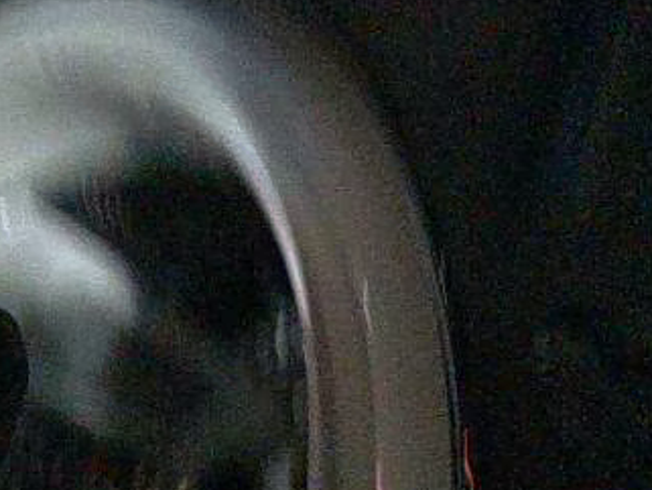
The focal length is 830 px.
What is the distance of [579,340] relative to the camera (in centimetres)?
9.2

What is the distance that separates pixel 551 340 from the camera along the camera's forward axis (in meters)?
0.098

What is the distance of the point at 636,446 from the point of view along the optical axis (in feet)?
0.266

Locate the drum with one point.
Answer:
(368, 385)

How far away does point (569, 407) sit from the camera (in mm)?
85
